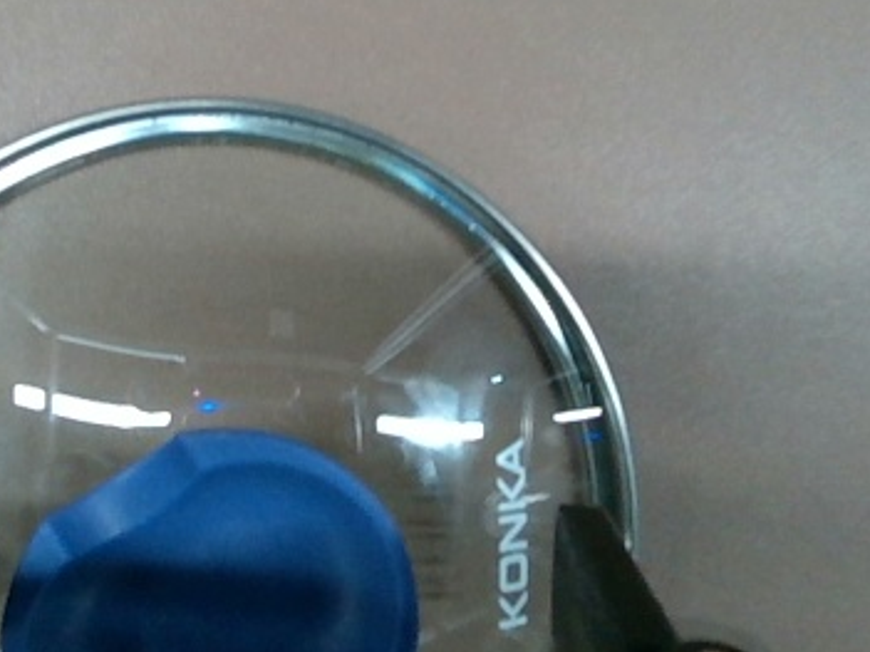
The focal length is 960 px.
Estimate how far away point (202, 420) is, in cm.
19.6
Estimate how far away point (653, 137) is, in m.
0.21
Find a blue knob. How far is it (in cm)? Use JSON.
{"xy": [211, 618], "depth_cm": 14.2}
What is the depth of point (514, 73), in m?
0.21
